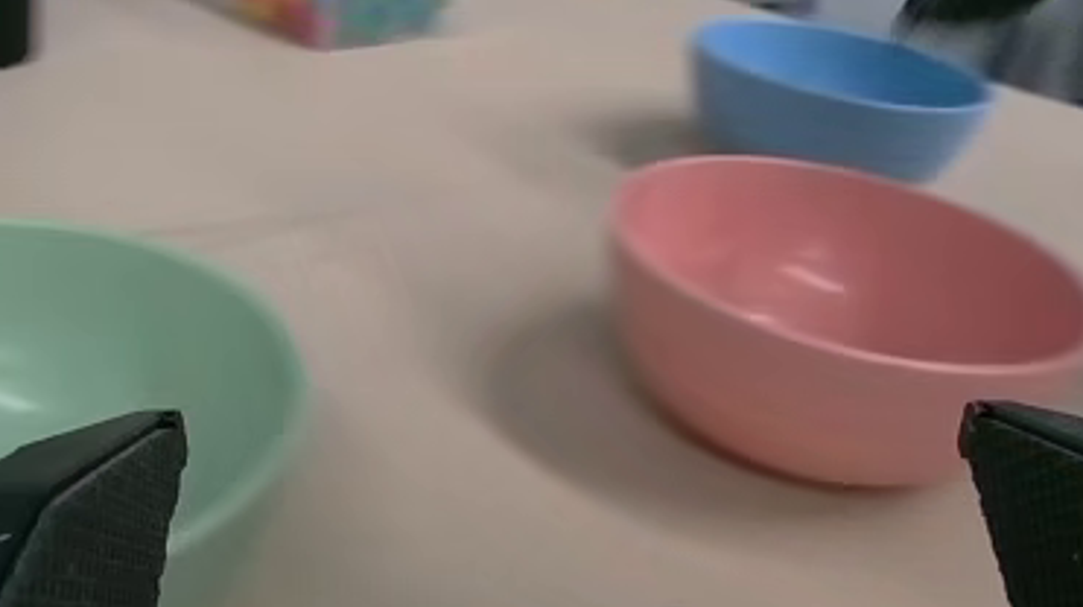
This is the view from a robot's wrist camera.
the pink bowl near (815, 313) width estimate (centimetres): 11.3
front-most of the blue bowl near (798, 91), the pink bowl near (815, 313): pink bowl
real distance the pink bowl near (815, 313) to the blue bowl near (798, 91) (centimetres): 11.8
